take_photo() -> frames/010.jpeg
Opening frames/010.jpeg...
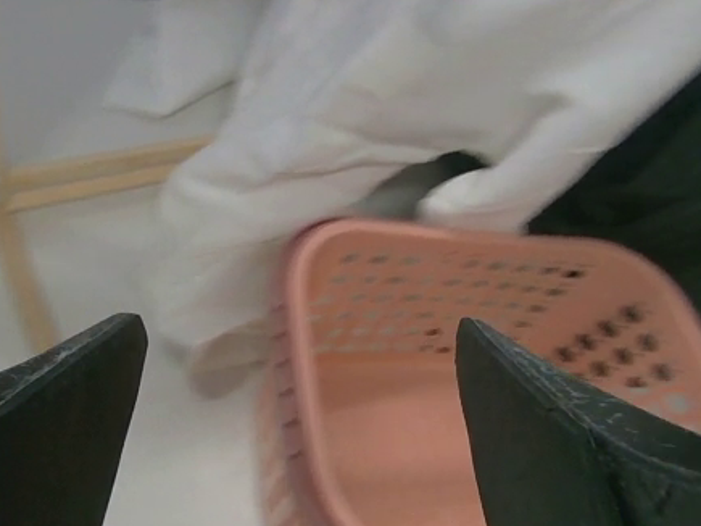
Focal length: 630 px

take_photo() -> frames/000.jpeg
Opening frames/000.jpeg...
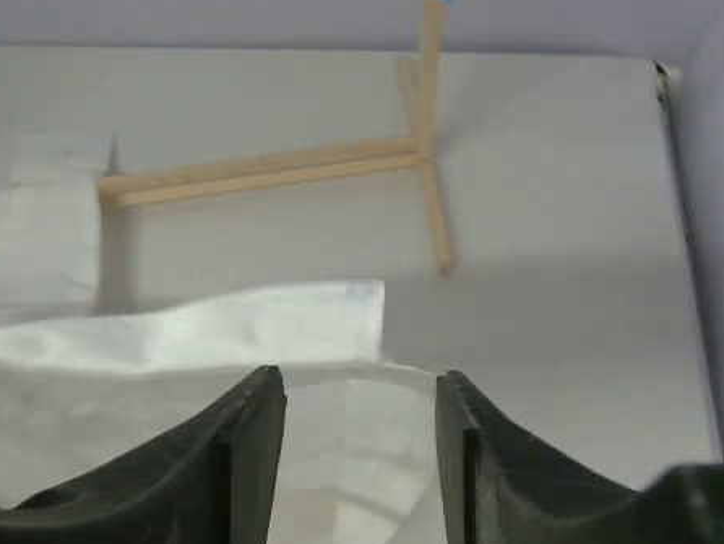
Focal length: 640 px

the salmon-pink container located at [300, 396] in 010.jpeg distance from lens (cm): 29.3
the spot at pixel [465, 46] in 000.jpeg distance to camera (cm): 77.0
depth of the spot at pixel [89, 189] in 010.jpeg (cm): 49.7
